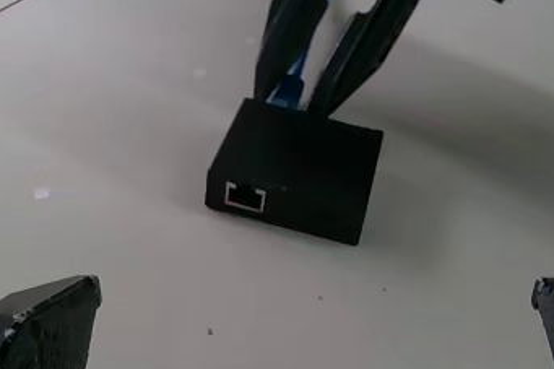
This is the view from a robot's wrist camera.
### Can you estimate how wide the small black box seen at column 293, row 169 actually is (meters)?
Roughly 0.057 m.

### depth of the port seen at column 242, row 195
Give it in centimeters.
Roughly 23.1 cm.

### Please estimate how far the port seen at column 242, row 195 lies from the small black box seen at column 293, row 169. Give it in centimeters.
Roughly 2.1 cm.

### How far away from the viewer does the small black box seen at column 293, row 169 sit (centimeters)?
Roughly 23.3 cm.

